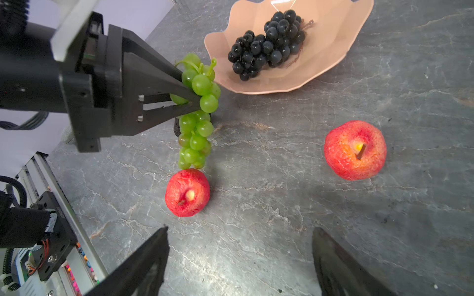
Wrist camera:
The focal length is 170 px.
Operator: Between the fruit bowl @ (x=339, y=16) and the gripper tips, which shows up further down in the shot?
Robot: the gripper tips
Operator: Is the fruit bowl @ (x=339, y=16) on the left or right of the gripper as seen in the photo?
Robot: right
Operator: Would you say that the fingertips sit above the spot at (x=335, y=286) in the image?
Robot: yes
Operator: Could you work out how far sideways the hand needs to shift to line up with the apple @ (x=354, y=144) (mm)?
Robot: right by 116
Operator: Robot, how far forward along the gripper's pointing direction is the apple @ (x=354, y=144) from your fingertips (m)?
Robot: 0.083
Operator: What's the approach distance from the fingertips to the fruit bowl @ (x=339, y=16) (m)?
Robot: 0.242
